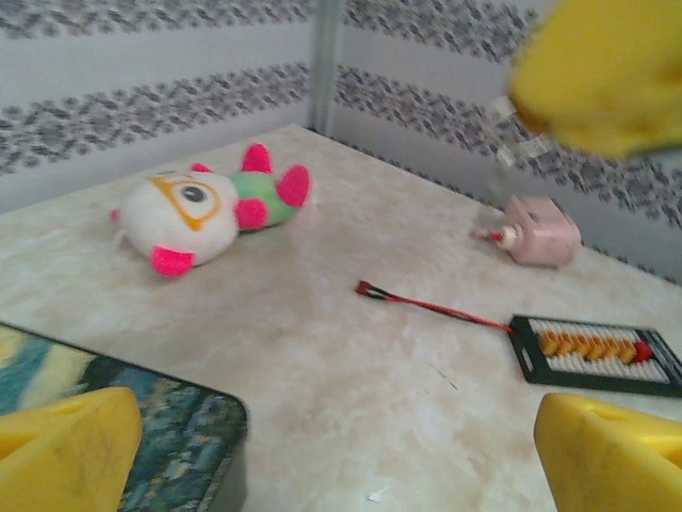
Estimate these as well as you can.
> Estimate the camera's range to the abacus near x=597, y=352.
36.0 centimetres
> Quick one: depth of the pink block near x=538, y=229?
45.8 centimetres
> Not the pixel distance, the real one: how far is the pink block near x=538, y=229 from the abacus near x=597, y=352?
15.0 centimetres
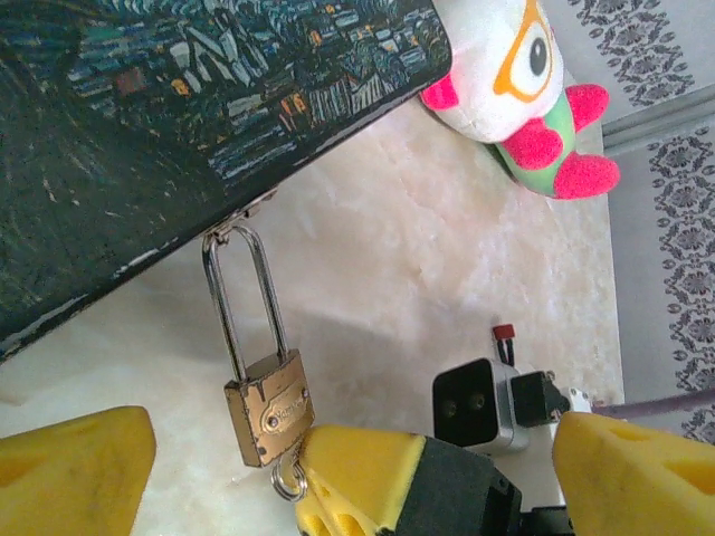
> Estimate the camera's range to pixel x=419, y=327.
27.0 centimetres
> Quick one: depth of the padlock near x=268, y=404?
13.6 centimetres
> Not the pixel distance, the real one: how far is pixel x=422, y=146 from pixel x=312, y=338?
16.3 centimetres
